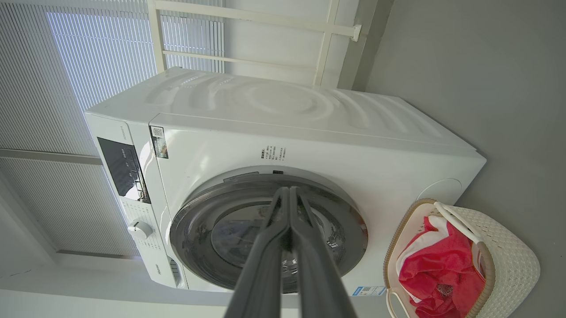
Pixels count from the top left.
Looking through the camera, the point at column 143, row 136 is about 0.404 m away.
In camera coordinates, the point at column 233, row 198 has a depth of 0.443 m.
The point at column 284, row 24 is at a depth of 1.068 m.
